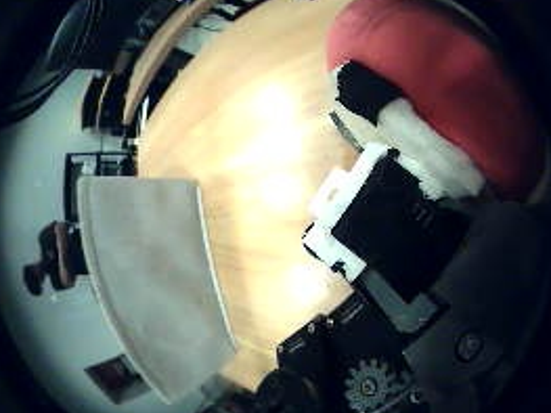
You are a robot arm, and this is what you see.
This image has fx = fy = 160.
the surface at x=283, y=290 distance to camera: 15.8 cm
the surface at x=237, y=154 to the surface at x=332, y=141 straight line: 10.5 cm
the surface at x=200, y=261 → the surface at x=294, y=181 length: 16.8 cm
the surface at x=177, y=162 → the surface at x=283, y=290 length: 27.8 cm
